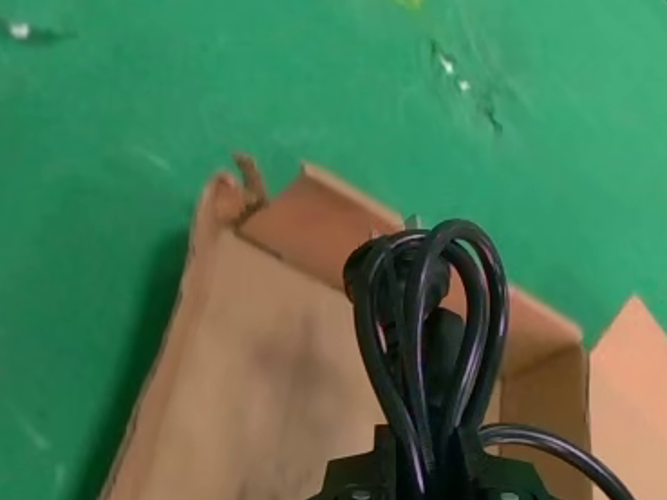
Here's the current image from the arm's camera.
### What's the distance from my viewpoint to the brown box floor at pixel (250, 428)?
approximately 28.3 cm

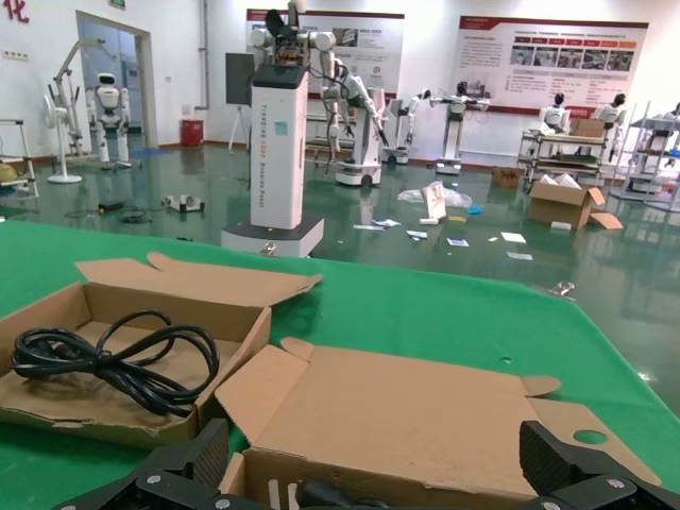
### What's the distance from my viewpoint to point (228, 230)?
approximately 257.5 cm

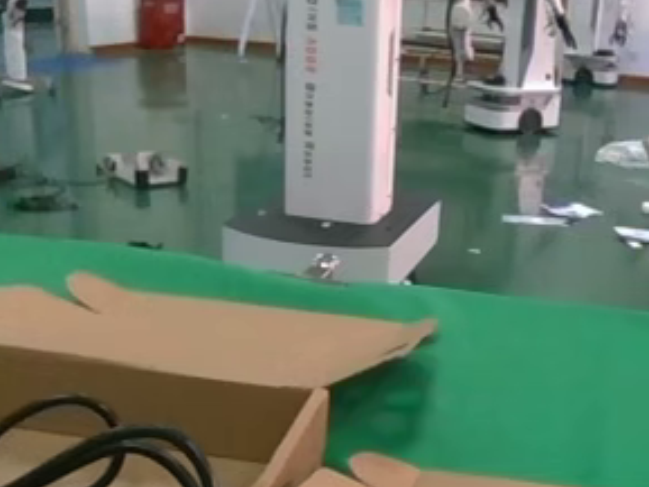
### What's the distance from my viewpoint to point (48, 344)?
approximately 56.6 cm

